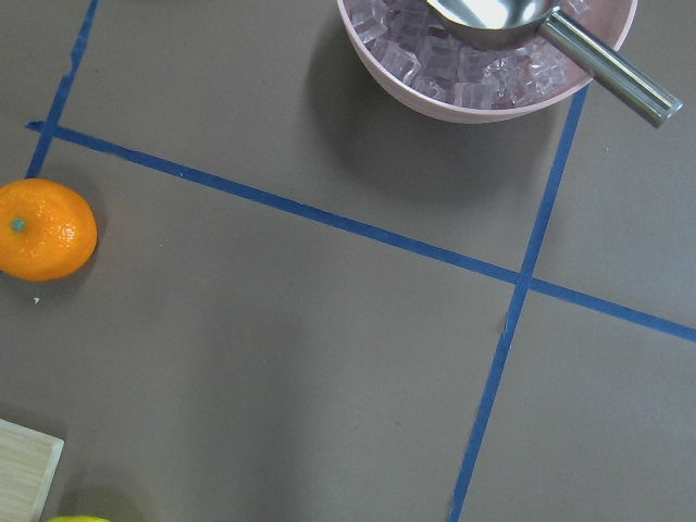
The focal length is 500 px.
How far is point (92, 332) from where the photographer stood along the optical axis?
395 millimetres

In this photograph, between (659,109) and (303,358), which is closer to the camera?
(659,109)

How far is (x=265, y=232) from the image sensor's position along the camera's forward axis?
403 millimetres

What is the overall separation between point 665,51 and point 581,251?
18.5 cm

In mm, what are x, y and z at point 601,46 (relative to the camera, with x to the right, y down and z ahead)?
(155, -131, 308)

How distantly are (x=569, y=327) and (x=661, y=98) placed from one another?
186 millimetres

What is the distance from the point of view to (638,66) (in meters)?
0.42

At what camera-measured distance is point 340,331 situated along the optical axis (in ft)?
1.31

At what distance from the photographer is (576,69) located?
34.2cm

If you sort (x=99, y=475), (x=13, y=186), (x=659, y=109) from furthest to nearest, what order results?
(x=99, y=475) → (x=13, y=186) → (x=659, y=109)

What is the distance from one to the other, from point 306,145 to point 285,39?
90 millimetres

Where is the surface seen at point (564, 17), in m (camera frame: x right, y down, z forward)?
(0.134, -0.150, 0.311)

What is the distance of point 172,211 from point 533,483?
359 mm

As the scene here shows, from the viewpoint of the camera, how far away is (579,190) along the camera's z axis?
0.41m

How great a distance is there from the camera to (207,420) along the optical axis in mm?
394

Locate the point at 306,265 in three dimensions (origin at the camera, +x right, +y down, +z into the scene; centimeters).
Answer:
(-3.5, 0.5, 40.2)

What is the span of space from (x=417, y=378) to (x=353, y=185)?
0.535ft

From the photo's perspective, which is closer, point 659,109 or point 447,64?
point 659,109

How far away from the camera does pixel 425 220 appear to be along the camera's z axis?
16.02 inches

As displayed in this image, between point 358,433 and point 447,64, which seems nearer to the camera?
point 447,64

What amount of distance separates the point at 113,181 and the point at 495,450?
372 millimetres

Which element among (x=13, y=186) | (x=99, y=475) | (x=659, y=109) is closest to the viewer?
(x=659, y=109)

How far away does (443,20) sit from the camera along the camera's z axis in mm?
326
